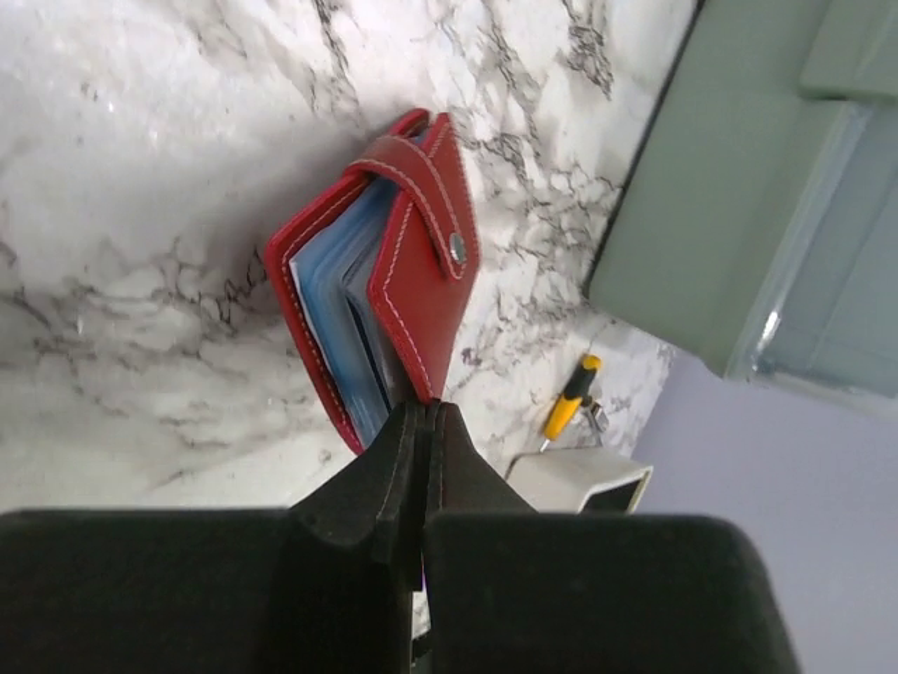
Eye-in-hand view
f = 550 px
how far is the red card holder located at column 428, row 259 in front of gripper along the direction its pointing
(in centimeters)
3.6
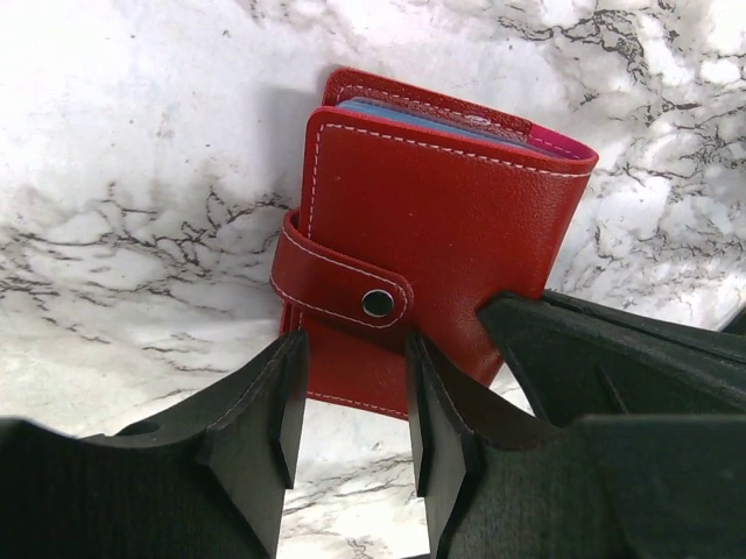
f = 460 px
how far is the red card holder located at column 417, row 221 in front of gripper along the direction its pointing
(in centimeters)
1.4
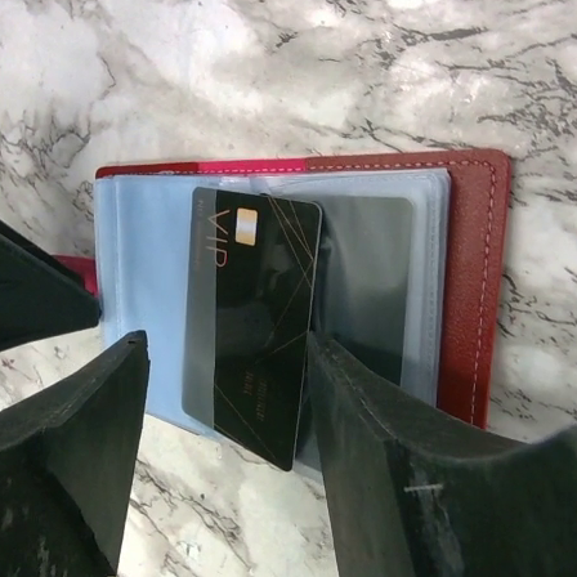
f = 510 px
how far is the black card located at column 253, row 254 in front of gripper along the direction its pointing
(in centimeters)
2.7
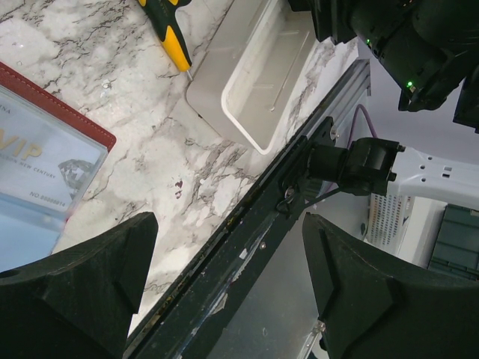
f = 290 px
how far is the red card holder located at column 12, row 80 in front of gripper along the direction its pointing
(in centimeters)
8.5
